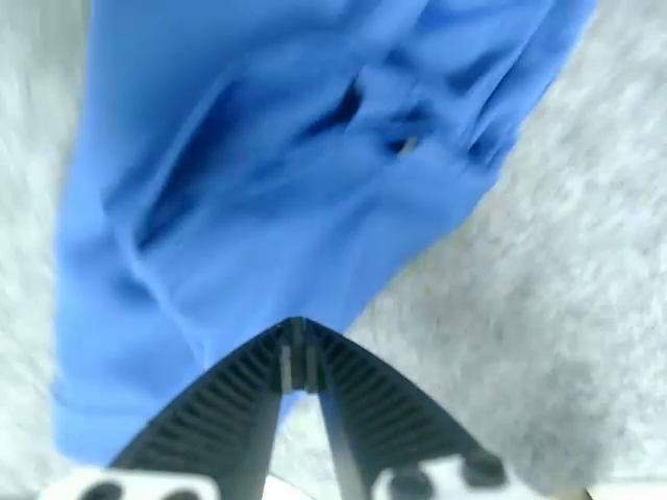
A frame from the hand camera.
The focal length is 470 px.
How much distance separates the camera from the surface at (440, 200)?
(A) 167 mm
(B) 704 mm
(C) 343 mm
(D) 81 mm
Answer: A
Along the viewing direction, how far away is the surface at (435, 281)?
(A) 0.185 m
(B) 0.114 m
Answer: A
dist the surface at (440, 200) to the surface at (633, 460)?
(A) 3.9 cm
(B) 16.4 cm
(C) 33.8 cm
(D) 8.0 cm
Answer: B
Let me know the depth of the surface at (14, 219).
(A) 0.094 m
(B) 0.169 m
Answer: B
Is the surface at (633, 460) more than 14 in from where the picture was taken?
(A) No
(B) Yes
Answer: A
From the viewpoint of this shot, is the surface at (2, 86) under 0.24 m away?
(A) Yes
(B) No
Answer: A
